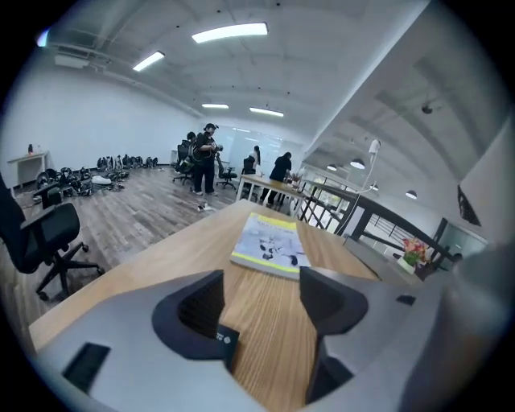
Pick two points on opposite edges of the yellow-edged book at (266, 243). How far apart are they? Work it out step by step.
Real size ≈ 18.7 cm
Edge pixels: (239, 236), (305, 254)
Apparent size = sqrt((305 - 239)^2 + (254 - 236)^2) = 68 px
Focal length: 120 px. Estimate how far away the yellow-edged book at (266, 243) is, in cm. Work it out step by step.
Distance from the camera = focal length * real size / apparent size = 120 * 18.7 / 68 = 33.0 cm
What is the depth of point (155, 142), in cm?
348.4
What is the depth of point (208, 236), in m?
0.302
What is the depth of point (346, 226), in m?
0.769
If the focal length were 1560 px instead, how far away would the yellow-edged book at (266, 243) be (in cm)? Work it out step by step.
Distance from the camera = focal length * real size / apparent size = 1560 * 18.7 / 68 = 429.0 cm
